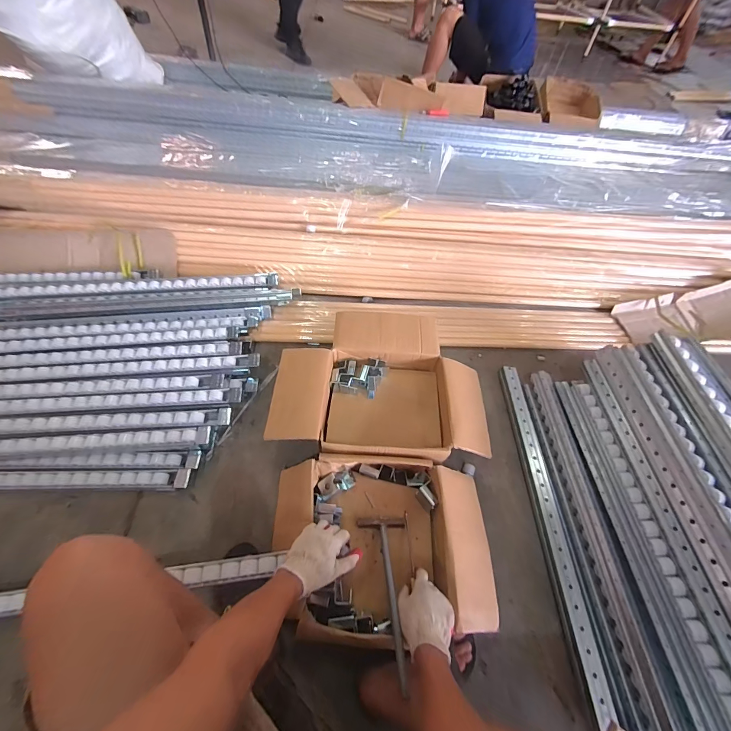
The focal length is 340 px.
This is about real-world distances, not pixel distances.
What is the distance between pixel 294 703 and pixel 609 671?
24.31 inches

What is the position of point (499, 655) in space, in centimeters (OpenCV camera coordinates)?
(27.8, 59.9, 70.9)

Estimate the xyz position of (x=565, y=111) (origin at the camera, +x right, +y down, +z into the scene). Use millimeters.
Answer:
(1214, -1537, 2081)

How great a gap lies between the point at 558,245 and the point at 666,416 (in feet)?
2.519

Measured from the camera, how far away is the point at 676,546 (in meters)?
0.706

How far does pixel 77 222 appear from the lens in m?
1.133

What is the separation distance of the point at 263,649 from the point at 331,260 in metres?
1.089

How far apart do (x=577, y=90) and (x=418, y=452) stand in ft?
8.323

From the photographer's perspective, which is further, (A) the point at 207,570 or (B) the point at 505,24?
(B) the point at 505,24

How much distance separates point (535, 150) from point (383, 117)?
0.730m

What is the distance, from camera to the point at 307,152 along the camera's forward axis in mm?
1518

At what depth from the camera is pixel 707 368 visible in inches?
32.19

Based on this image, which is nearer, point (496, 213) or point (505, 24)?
point (496, 213)

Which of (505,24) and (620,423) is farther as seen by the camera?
(505,24)

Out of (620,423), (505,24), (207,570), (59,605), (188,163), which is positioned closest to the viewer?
(59,605)

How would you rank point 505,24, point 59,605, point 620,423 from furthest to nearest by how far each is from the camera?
point 505,24
point 620,423
point 59,605

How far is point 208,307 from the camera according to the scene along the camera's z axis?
104.2 cm

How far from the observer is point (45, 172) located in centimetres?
125.1

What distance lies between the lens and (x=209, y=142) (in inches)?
57.49

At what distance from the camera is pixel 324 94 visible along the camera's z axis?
6.359 feet

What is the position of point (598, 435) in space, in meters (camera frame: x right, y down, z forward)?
(0.594, 0.177, 0.876)

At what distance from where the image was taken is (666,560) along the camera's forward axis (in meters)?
0.712

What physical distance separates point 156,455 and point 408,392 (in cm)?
65.2
